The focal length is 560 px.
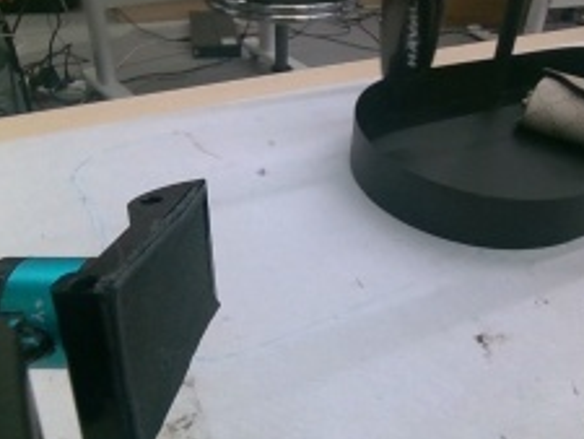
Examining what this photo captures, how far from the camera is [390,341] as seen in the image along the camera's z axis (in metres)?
0.22

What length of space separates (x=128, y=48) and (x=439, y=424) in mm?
2257

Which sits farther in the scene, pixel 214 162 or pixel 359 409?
pixel 214 162

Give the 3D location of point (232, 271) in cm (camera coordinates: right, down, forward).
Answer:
(-2.5, 2.3, 25.4)

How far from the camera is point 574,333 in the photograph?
22.3 cm

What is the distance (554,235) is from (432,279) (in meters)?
0.07

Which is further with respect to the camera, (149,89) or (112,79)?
(149,89)

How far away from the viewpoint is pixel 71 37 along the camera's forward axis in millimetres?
2099

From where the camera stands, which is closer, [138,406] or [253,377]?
[138,406]

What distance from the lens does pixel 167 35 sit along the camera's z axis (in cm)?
234.1

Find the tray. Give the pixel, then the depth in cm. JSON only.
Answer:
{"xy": [481, 203], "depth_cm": 25.4}

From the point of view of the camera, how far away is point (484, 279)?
0.25 meters

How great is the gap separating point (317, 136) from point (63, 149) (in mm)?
150

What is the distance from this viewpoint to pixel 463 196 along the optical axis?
25.5 cm

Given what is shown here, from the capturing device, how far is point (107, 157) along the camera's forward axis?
0.33m

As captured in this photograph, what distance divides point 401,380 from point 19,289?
0.15 m

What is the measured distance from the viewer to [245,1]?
104.6cm

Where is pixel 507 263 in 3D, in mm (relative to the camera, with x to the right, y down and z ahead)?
(103, 21, 260)
